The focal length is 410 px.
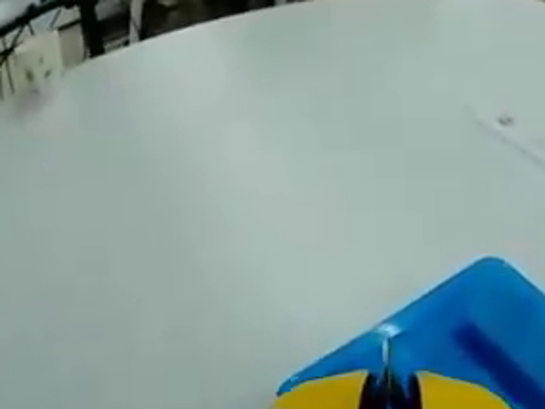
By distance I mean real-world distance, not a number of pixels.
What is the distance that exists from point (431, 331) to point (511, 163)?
193mm

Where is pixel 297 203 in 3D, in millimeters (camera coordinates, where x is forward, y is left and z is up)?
(286, -17, 1)

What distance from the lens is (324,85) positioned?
1.355ft

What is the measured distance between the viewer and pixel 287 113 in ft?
1.235

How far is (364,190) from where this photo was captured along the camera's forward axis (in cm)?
28.7

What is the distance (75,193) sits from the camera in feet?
1.071

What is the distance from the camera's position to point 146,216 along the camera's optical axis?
29.5cm

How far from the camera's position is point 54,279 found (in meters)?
0.259

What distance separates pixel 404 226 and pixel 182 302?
150mm

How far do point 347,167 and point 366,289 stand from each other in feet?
0.374

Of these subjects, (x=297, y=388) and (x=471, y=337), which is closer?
(x=297, y=388)

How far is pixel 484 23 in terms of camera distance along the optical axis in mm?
548

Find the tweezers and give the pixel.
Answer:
(385, 354)

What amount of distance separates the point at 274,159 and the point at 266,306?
0.443ft

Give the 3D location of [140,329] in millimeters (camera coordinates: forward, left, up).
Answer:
(226, 82, -73)

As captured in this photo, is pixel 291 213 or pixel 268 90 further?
pixel 268 90

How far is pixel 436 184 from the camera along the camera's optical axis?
0.283 meters

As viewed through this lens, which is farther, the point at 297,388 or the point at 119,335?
the point at 119,335
